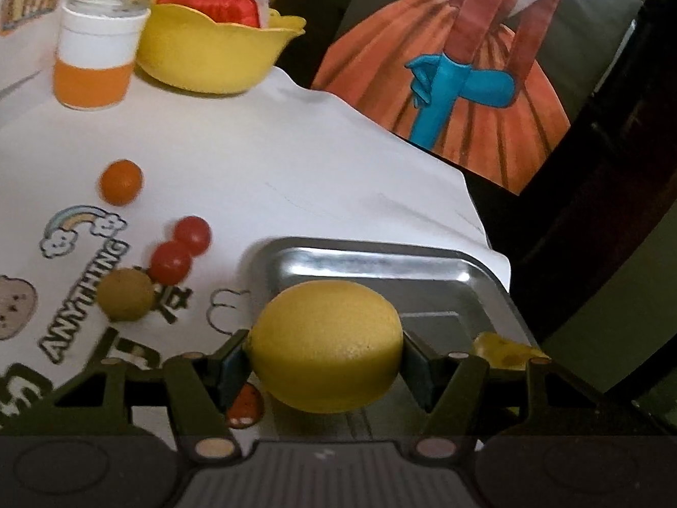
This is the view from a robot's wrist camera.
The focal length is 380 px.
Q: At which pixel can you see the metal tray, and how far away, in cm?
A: (373, 265), 26.6 cm
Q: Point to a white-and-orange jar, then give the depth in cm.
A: (95, 57), 24.4 cm
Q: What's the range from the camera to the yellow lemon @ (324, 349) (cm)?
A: 12.2
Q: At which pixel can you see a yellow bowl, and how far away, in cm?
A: (215, 52), 31.9 cm
